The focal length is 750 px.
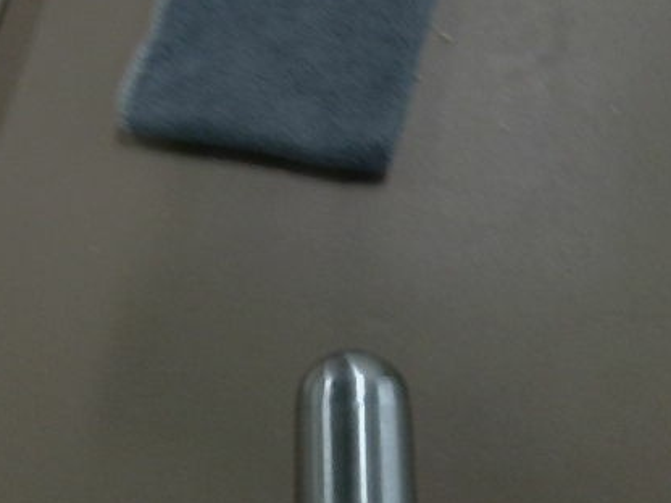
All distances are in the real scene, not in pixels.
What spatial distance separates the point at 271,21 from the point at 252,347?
0.146 meters

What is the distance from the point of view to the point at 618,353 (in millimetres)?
283

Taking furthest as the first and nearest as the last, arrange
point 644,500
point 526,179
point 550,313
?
point 526,179
point 550,313
point 644,500

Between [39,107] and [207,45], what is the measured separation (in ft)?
0.270

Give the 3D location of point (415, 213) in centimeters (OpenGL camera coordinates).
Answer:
(3.2, 1.6, -30.7)

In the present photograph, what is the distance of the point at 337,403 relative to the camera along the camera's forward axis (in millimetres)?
146

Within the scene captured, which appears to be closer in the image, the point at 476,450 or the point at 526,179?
the point at 476,450

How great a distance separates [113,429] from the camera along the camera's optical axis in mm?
279

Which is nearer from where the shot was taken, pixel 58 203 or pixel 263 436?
pixel 263 436

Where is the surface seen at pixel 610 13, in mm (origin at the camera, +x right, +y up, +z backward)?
(122, 106, -337)

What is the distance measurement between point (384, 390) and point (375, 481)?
0.018 metres

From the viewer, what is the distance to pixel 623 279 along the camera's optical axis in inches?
11.55

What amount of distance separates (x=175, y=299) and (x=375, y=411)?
16.8 centimetres

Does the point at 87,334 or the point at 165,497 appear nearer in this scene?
the point at 165,497

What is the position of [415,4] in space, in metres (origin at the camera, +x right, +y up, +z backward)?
(0.036, 0.111, -0.334)

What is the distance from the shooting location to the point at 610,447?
271 mm

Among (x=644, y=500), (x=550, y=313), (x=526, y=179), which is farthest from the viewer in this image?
(x=526, y=179)

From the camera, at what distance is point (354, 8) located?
0.332 meters

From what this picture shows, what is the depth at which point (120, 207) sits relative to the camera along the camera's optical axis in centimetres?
31.3

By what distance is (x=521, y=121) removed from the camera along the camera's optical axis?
0.320 m

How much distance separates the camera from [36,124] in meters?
0.329

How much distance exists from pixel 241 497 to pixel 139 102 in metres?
0.167

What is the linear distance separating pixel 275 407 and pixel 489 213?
0.378 feet
